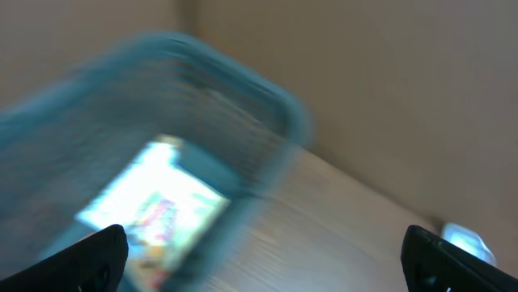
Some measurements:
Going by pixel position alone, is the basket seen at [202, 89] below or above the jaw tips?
above

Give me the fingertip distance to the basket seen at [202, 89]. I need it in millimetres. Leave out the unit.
394

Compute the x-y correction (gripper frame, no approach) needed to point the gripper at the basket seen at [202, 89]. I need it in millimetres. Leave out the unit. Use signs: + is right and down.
-99, 40

